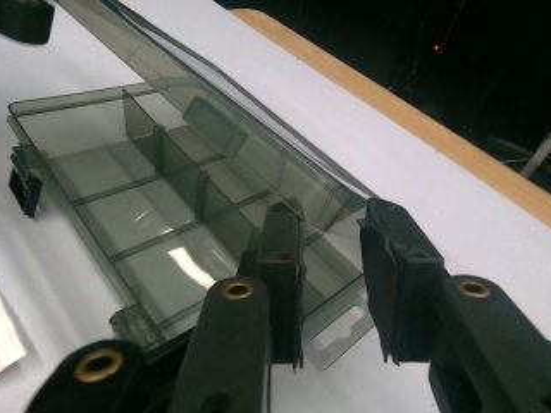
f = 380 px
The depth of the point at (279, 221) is 9.0 centimeters.
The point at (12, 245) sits 20.2 centimeters from the camera.
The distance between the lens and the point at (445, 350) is 6.8 centimeters.
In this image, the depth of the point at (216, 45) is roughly 42.6 centimeters.
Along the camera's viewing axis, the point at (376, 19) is 134.9 centimeters out.
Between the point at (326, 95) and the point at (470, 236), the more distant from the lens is the point at (326, 95).
